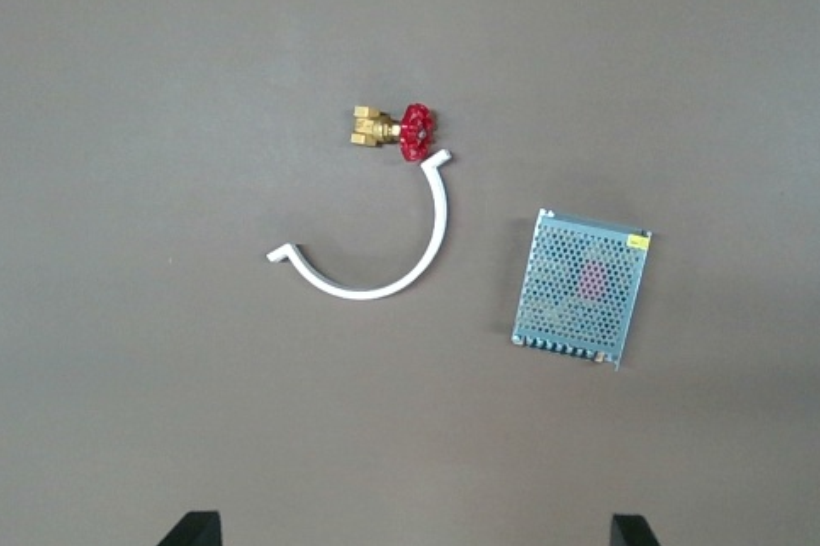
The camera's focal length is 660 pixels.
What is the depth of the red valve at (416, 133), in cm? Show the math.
True span ~ 5.0 cm
Endpoints: (412, 162), (420, 105)
Span in the image = sqrt((420 - 412)**2 + (162 - 105)**2) = 58 px
Depth = focal length * true span / span in the image = 660 * 5.0 / 58 = 56.9 cm
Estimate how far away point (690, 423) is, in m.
0.64
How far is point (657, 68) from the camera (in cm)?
58.8
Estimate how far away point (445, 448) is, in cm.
66.5
